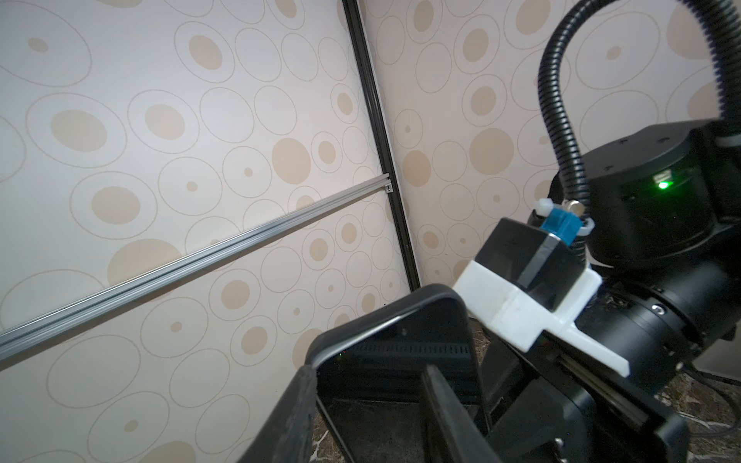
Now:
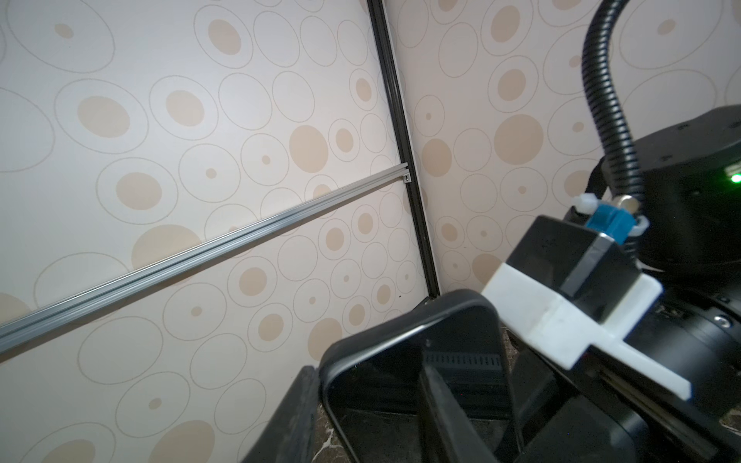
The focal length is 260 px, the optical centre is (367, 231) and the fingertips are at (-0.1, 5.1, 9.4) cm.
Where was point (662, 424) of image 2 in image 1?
[606, 399]
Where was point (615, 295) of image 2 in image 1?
[564, 287]
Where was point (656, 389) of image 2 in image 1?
[600, 368]
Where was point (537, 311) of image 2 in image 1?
[497, 301]
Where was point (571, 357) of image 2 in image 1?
[527, 341]
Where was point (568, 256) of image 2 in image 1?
[524, 253]
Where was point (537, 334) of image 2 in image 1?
[497, 321]
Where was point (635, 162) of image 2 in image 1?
[582, 171]
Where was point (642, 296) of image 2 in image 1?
[586, 287]
